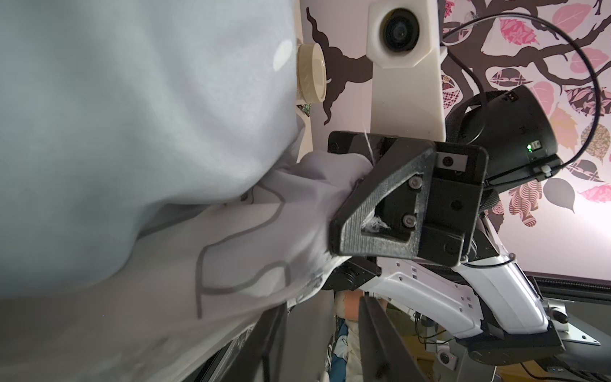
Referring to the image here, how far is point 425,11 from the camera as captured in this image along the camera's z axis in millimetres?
115

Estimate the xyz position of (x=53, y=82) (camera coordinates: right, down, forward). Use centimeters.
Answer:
(-4.3, -1.8, 4.3)

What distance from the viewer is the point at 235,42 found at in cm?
6.0

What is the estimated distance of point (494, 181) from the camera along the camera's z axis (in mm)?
196

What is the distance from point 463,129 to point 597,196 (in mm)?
615

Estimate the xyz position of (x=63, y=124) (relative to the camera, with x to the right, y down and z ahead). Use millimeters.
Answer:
(-44, -12, 46)

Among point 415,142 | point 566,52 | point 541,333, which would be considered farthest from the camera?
point 566,52

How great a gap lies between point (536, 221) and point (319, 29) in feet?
2.320

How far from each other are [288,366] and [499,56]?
74.4 cm

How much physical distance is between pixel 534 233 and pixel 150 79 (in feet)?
2.656

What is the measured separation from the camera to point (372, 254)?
0.388 ft

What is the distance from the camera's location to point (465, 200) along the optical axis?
13.9 cm

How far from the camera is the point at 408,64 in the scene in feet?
0.430

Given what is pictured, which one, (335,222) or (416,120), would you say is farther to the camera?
(416,120)

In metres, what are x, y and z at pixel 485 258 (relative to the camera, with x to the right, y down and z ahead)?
(0.207, 0.072, 0.270)

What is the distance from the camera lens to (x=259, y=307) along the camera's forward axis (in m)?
0.089

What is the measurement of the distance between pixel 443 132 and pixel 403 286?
0.855ft

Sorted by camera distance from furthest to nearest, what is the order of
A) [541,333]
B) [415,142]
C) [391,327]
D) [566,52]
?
1. [566,52]
2. [541,333]
3. [415,142]
4. [391,327]

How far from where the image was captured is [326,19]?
60.2 centimetres

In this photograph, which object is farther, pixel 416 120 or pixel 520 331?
pixel 520 331

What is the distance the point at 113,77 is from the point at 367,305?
93 mm

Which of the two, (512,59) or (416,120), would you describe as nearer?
(416,120)

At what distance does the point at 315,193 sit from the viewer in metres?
0.102
